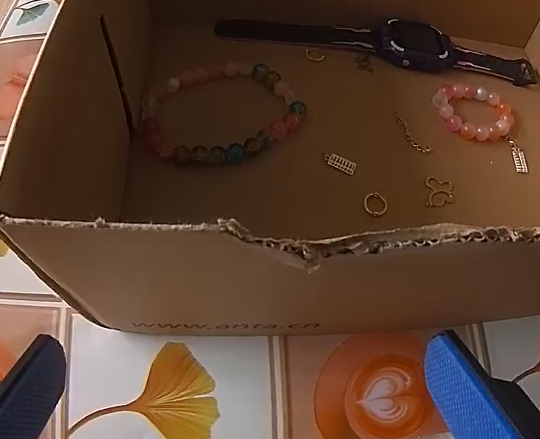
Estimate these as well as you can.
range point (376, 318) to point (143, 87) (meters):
0.185
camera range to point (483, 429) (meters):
0.078
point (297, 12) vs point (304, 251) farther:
point (297, 12)
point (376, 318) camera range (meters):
0.174
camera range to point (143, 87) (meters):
0.254
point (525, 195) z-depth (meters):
0.244
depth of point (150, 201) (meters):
0.225
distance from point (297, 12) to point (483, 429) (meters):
0.281
